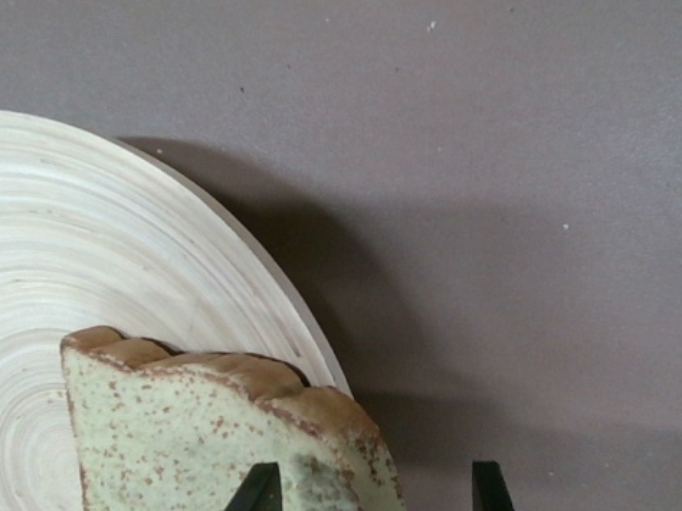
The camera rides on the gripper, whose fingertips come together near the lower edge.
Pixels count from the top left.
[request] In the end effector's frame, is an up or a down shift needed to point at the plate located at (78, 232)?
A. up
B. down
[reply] A
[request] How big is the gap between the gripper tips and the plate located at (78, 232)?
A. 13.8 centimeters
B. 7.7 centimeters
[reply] A
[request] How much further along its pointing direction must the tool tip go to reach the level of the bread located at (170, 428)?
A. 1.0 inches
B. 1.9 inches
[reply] A
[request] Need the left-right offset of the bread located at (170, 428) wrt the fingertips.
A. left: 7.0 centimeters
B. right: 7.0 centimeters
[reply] A
